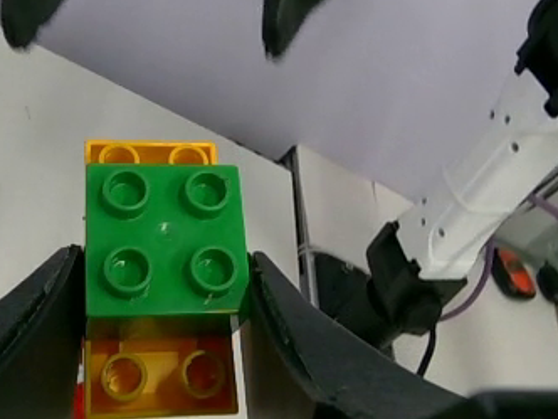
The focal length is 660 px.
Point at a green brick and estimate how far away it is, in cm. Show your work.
Position in the image: (167, 248)
Edge pixels: (167, 165), (167, 334)
Apparent size = 334 - 165 = 169 px
Real size ~ 3.4 cm
Depth = focal length * real size / apparent size = 660 * 3.4 / 169 = 13.3 cm
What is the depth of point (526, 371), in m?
0.841
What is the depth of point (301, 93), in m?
0.832
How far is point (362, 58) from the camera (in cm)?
79.7
